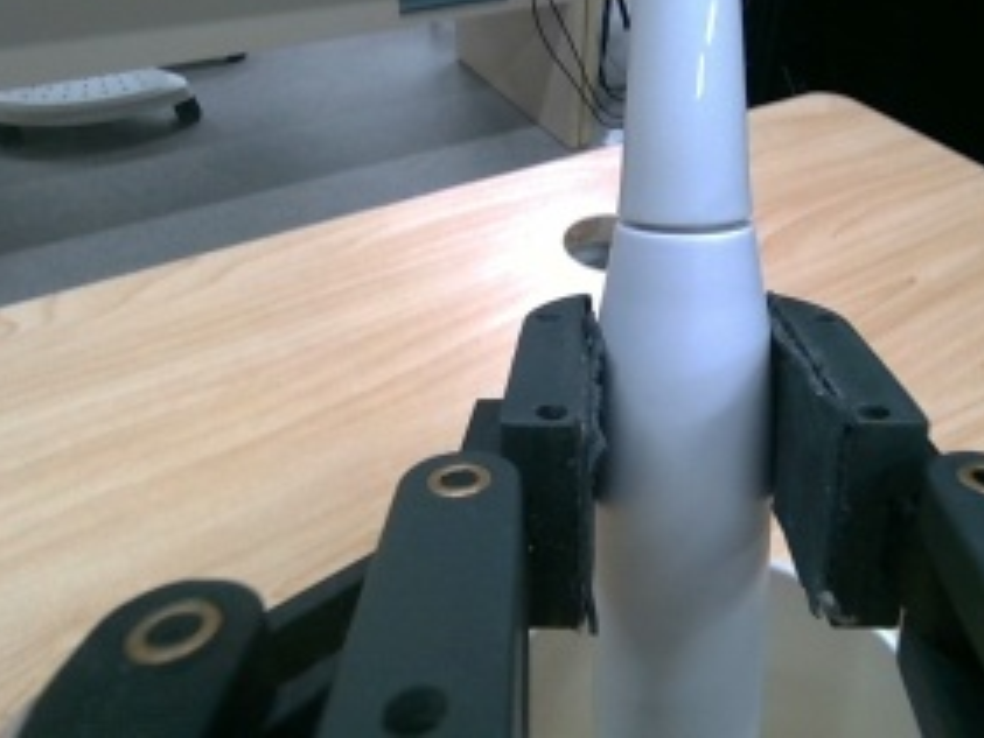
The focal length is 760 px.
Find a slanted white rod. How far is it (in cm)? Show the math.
Pixel: (684, 316)
Endpoints: (600, 317), (765, 319)
Size in the image = √((765 - 600)² + (319 - 317)²) = 165 px
True size ≈ 2.0 cm
Depth = focal length × true size / size in the image = 760 × 2.0 / 165 = 9.2 cm
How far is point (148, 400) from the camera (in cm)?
28.4
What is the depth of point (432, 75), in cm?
195.0
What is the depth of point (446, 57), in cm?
204.6
